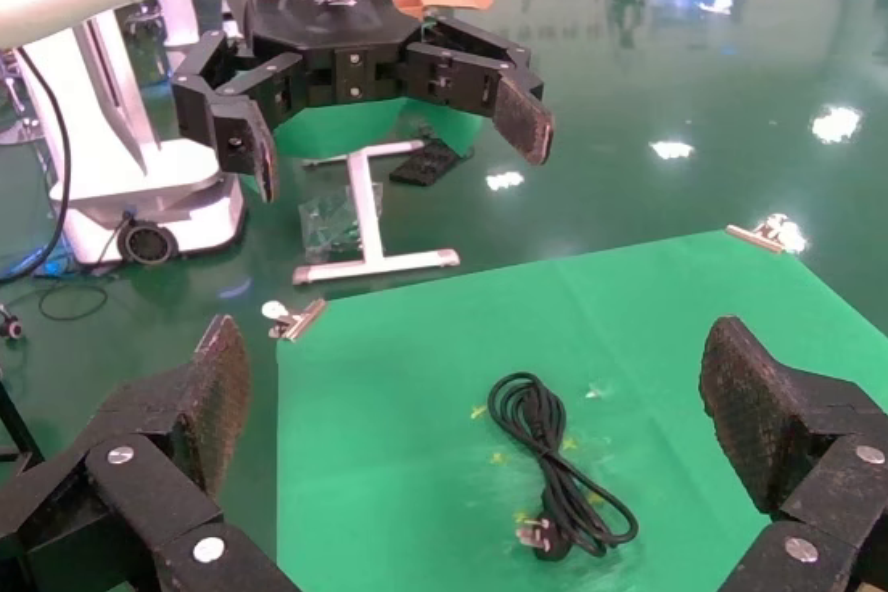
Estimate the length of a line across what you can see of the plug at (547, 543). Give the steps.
True size ≈ 3.7 cm
Edges: (526, 520), (562, 559)
Size in pixels = sqrt((562 - 526)^2 + (559 - 520)^2) = 53 px
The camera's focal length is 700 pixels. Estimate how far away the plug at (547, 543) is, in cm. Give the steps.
Distance = focal length * true size / size in pixels = 700 * 3.7 / 53 = 48.9 cm
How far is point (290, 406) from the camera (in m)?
0.642
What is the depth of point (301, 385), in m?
0.667
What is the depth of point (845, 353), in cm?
66.7
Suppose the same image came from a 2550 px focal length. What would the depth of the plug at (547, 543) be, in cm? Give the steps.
Distance = focal length * true size / size in pixels = 2550 * 3.7 / 53 = 178.0 cm
